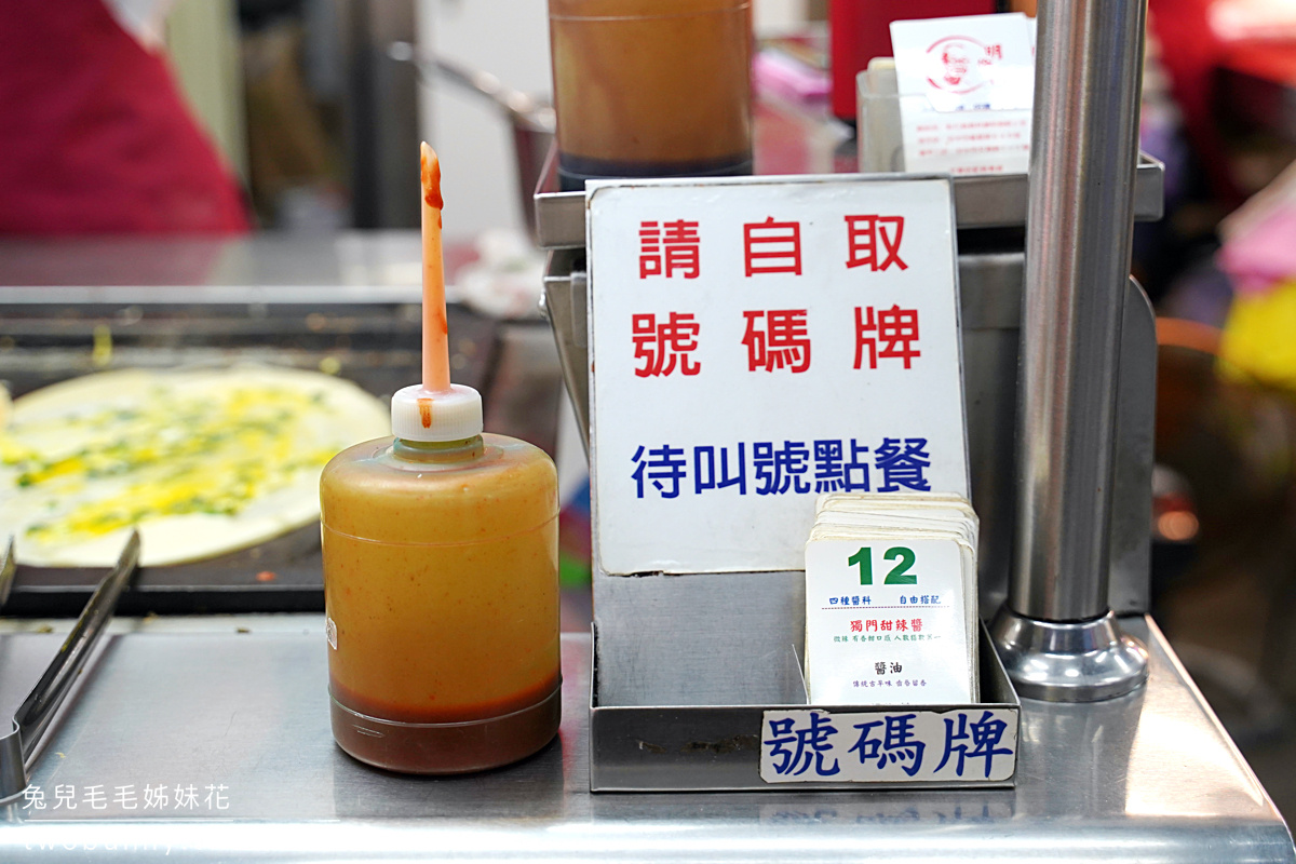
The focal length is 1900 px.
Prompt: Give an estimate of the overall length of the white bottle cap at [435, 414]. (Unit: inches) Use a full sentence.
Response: In the real world, the longest dimension of the white bottle cap at [435, 414] is about 1.4 inches.

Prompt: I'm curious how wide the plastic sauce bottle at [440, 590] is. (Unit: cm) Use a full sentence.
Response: In reality, the plastic sauce bottle at [440, 590] is 9.3 centimetres wide.

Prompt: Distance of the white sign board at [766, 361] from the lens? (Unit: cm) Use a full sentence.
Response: Along the camera's viewing axis, the white sign board at [766, 361] is 84.4 centimetres out.

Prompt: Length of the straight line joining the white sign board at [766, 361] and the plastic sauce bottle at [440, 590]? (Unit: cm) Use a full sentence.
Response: Going straight from the white sign board at [766, 361] to the plastic sauce bottle at [440, 590] covers 18.3 centimetres.

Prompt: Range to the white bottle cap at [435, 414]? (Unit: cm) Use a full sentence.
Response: The distance between the lens and the white bottle cap at [435, 414] is 76.4 centimetres.

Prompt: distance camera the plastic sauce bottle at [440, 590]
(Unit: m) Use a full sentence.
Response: The estimated depth of the plastic sauce bottle at [440, 590] from the camera is 0.768 metres.

